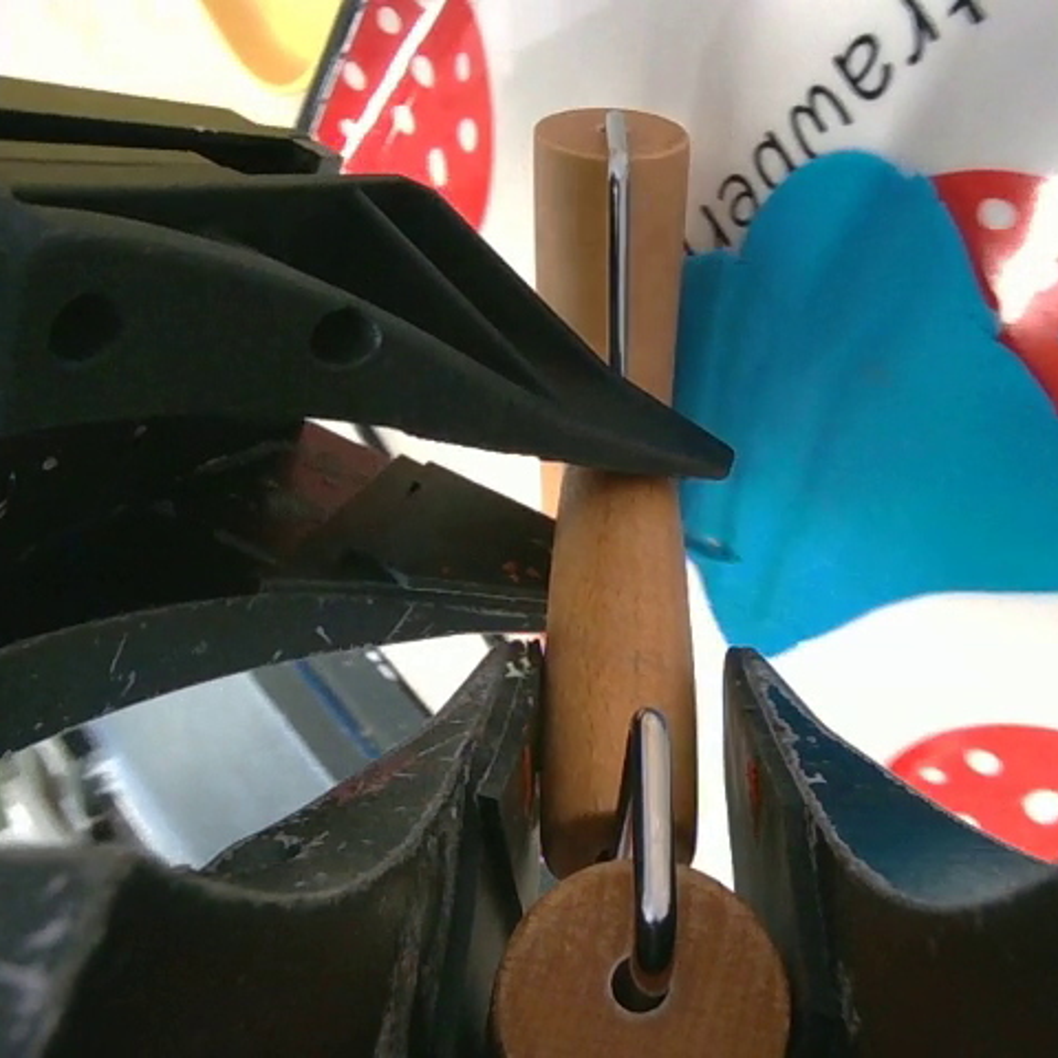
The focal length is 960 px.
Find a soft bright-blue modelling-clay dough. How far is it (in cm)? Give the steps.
Pixel: (913, 486)
Opposite edges: (824, 156), (918, 593)
Size in the image = sqrt((918 - 824)**2 + (593 - 156)**2) = 447 px
Physical size ~ 9.2 cm
Depth = focal length * physical size / size in the image = 960 * 9.2 / 447 = 19.8 cm
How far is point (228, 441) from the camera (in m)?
0.16
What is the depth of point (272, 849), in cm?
7.3
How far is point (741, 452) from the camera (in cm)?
22.4
